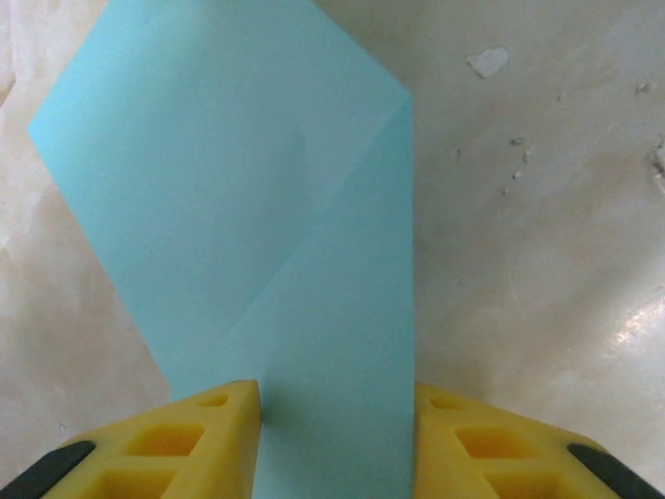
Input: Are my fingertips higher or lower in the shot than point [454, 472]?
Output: Higher
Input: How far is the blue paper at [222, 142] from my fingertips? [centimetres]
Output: About 7.2 centimeters
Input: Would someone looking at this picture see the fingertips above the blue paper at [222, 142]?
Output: No
